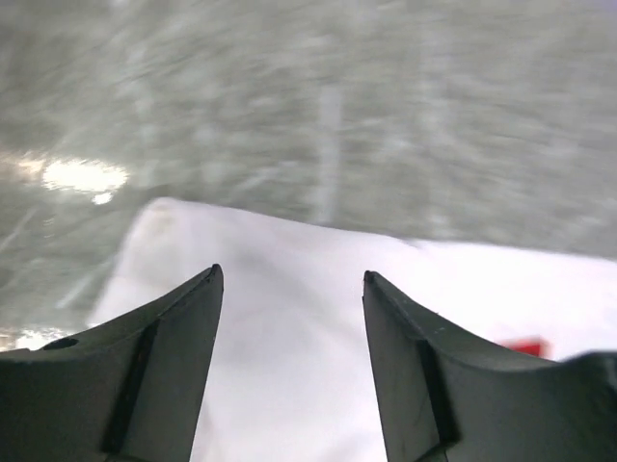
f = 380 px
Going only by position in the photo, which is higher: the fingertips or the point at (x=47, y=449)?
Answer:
the fingertips
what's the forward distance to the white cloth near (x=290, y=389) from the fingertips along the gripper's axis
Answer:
0.5 centimetres
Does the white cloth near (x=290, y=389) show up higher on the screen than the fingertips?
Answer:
no
